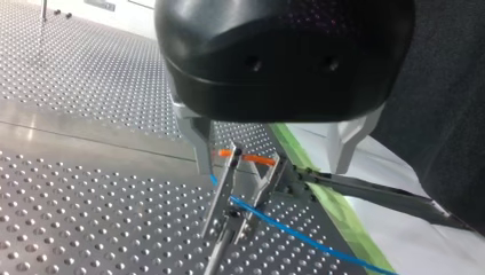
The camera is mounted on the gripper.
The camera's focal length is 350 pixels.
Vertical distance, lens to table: 23.9 cm
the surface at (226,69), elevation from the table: 22.2 cm
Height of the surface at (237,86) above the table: 21.9 cm
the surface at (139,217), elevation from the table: 0.0 cm
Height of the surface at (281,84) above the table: 22.2 cm
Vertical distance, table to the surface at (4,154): 0.0 cm
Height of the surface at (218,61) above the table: 22.3 cm
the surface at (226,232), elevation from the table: 11.1 cm
